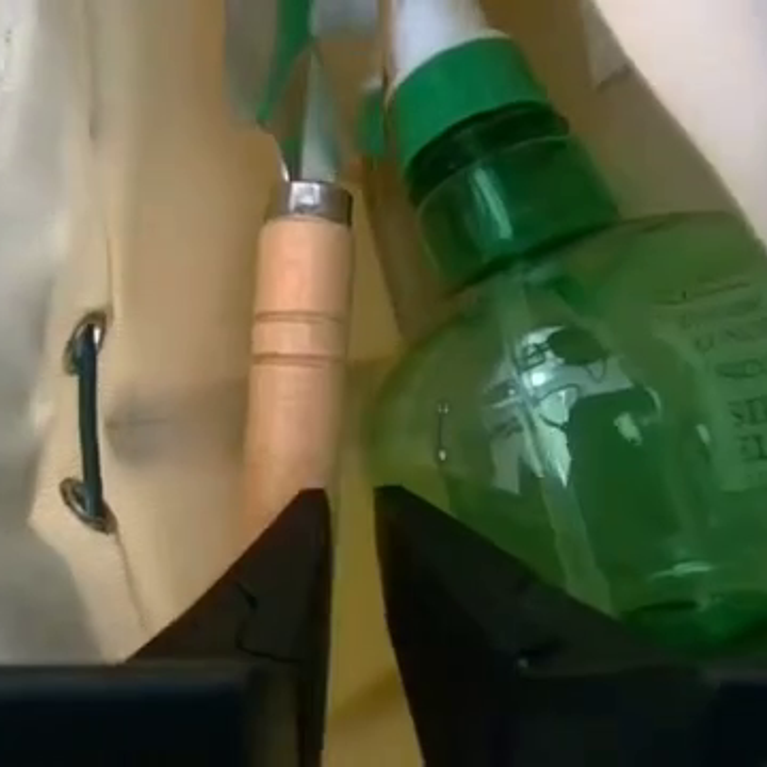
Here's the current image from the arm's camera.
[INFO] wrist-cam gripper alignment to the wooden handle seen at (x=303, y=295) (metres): left: 0.007 and up: 0.034
